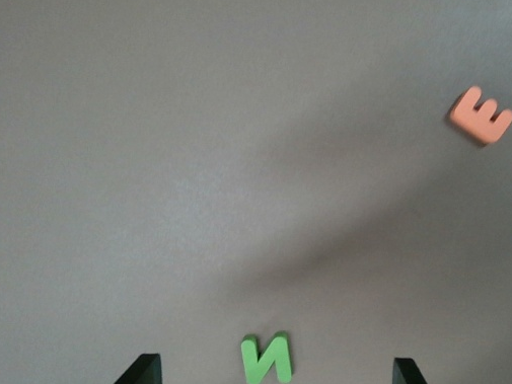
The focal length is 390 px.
For the small orange foam letter near x=480, y=122 to be centred across the width of the image, it must move to the left.
The small green foam letter near x=277, y=353, as compared with the small orange foam letter near x=480, y=122, is found further to the left in the image.
Gripper direction (vertical, image) to get closer to the small orange foam letter near x=480, y=122: up.
The vertical direction in the picture that takes the small green foam letter near x=277, y=353 to the small orange foam letter near x=480, y=122 is up.
